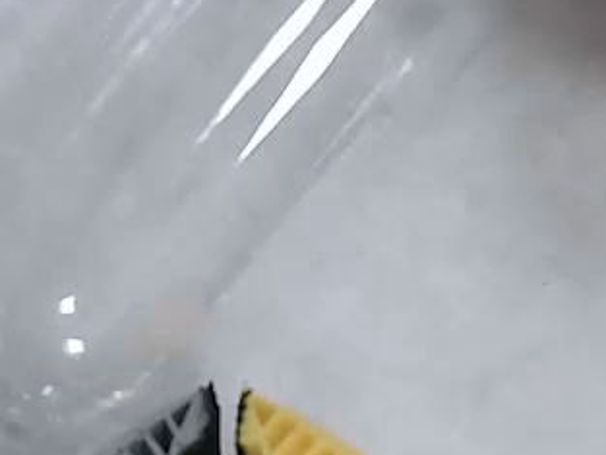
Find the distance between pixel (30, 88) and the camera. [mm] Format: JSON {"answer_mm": 176}
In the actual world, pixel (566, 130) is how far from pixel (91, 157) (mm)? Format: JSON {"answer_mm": 92}
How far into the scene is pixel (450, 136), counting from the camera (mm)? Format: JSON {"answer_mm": 170}
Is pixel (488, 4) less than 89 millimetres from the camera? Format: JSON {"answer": false}
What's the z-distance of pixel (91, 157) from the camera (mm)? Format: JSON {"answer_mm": 171}
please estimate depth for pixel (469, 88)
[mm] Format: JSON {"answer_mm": 171}
